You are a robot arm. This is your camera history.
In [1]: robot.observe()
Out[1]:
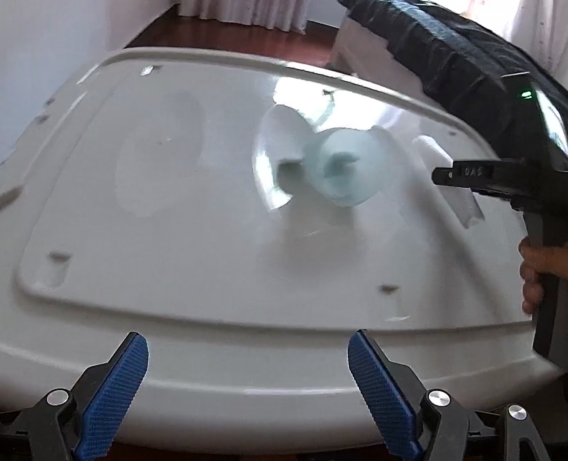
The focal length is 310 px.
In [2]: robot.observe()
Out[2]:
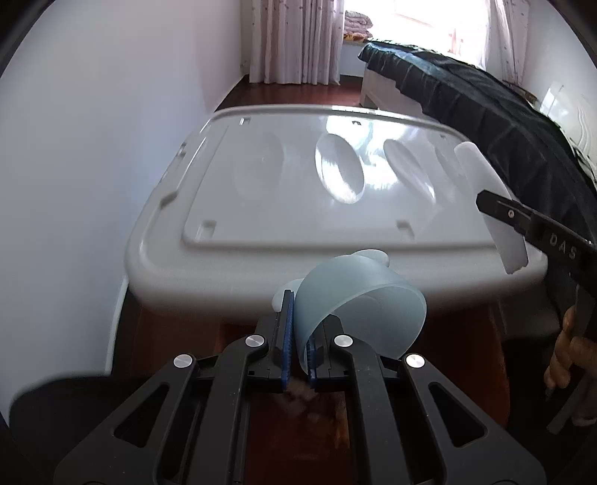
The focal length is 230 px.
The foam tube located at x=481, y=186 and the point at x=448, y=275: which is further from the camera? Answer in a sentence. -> It's the point at x=448, y=275.
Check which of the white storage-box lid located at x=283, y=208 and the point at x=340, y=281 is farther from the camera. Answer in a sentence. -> That's the white storage-box lid located at x=283, y=208.
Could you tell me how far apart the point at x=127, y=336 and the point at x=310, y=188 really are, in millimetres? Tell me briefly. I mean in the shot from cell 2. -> Around 561 millimetres, point to point.
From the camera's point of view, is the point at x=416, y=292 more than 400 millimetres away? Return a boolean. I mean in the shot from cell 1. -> false
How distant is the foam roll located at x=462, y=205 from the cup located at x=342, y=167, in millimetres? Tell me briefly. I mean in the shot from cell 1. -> 137 millimetres
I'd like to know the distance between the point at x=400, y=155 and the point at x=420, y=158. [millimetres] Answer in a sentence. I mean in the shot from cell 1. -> The distance is about 34 millimetres.
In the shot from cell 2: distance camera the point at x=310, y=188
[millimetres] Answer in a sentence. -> I'd estimate 287 millimetres.
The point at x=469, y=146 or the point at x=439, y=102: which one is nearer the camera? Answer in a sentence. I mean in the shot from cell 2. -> The point at x=469, y=146 is closer to the camera.
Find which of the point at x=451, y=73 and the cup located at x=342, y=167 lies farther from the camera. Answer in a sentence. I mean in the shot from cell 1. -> That would be the point at x=451, y=73.
